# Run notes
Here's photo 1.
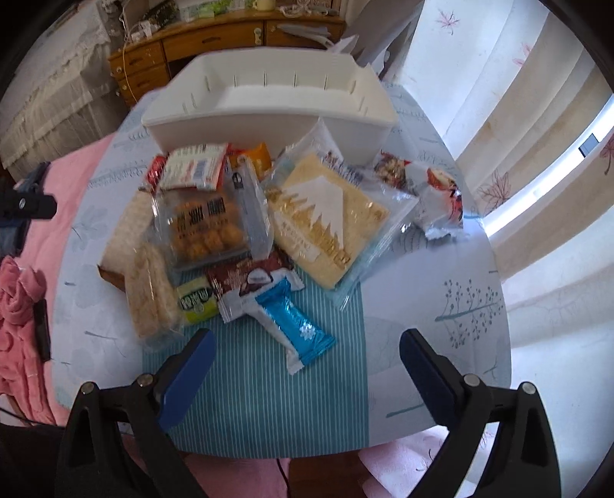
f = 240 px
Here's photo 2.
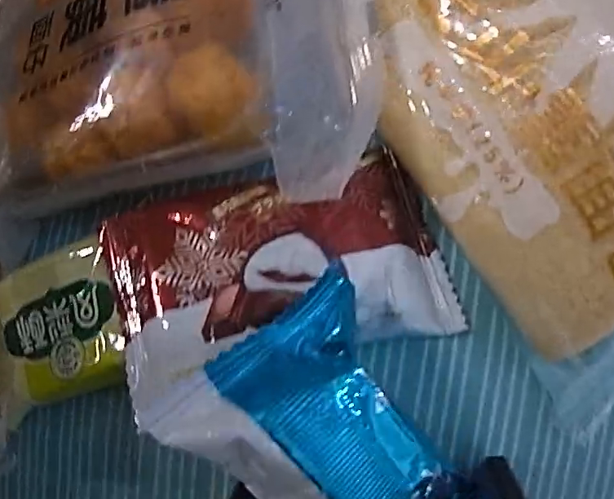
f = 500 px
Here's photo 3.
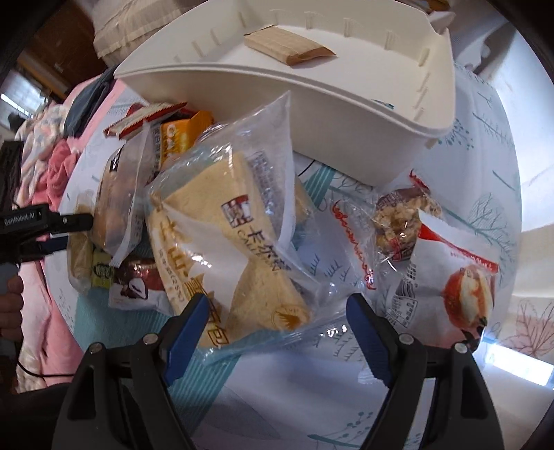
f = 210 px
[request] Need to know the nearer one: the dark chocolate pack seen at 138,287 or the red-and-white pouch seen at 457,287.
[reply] The red-and-white pouch
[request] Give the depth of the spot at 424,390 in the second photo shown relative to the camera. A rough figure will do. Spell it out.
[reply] Thirteen centimetres
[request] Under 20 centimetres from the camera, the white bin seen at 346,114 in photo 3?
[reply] Yes
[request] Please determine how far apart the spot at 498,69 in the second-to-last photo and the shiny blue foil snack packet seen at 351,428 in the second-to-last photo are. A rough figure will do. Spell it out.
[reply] Nine centimetres
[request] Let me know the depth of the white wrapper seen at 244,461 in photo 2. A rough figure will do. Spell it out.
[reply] Nine centimetres
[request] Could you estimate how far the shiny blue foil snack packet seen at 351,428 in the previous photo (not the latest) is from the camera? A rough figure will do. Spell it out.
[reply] Ten centimetres
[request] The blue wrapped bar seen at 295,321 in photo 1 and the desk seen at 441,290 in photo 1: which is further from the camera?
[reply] The desk
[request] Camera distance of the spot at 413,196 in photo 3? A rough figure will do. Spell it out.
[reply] Twelve centimetres
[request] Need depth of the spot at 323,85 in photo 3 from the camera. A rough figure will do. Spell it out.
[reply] Eight centimetres
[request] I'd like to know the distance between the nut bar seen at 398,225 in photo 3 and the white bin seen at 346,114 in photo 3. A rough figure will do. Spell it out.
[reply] Eight centimetres
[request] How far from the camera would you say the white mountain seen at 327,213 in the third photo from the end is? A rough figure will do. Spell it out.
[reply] Twenty-one centimetres
